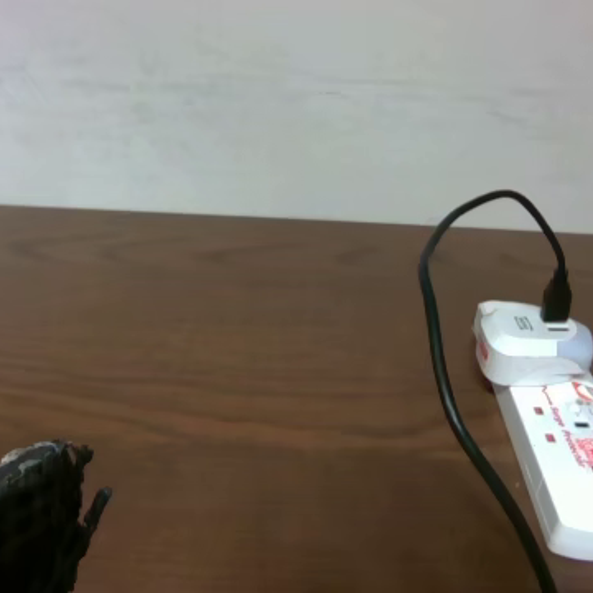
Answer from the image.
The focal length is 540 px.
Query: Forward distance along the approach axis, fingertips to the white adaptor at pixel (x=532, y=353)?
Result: 8.5 inches
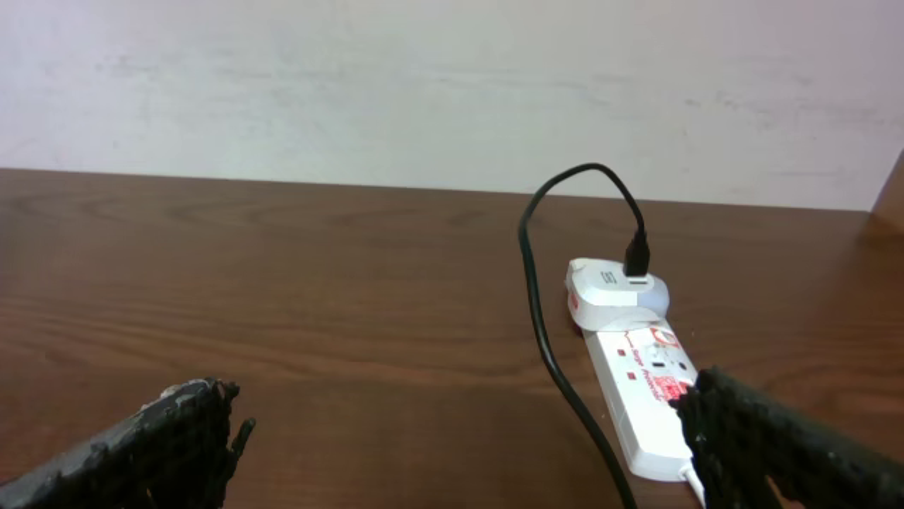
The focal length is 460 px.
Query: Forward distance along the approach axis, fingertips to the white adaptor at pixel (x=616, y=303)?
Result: 8.5 inches
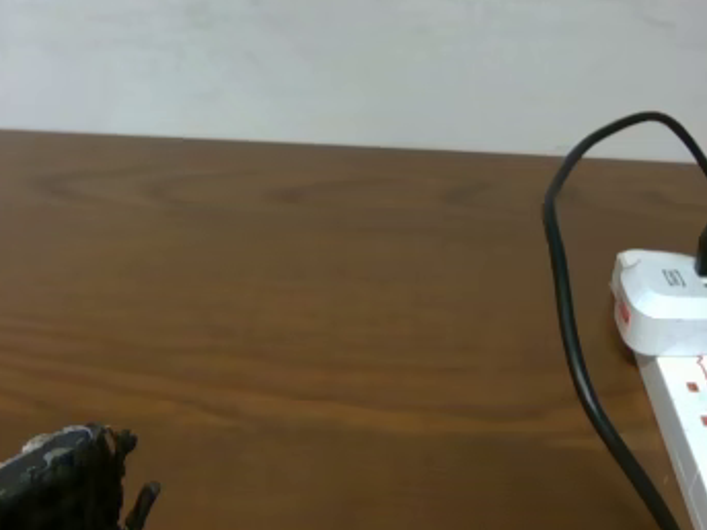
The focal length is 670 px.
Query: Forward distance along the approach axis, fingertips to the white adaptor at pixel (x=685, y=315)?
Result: 8.5 inches
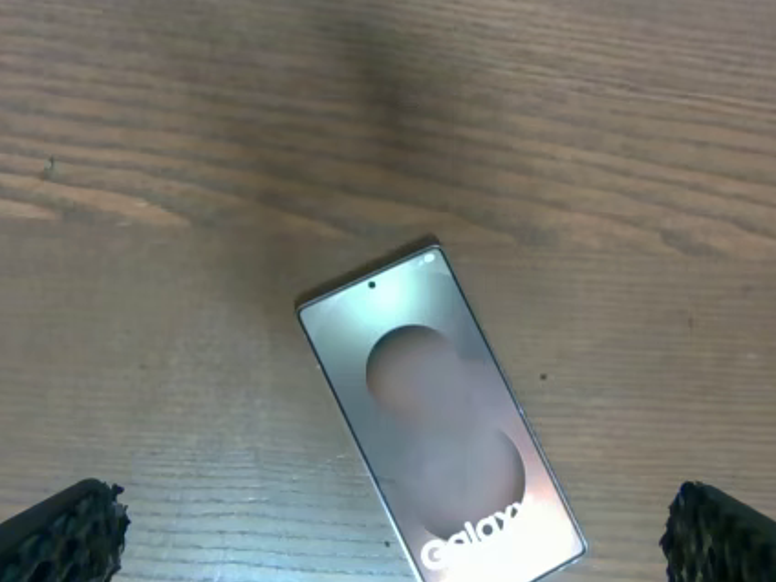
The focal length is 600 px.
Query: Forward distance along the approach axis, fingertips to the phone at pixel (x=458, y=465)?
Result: 5.6 inches
